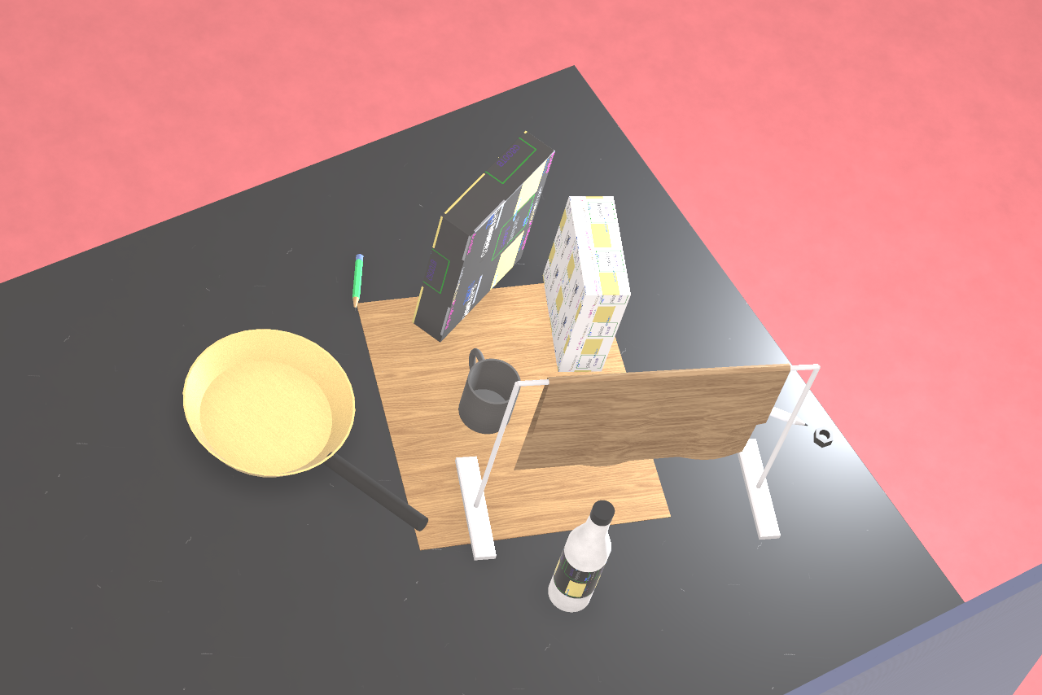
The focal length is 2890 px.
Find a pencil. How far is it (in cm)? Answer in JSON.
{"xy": [357, 279], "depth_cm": 419.5}
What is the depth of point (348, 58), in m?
5.552
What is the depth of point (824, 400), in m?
5.317
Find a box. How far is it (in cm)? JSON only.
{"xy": [586, 284], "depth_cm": 402.5}
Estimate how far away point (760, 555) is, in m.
4.076
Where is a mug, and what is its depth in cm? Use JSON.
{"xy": [487, 393], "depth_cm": 413.4}
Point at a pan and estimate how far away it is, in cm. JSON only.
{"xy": [278, 410], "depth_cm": 405.6}
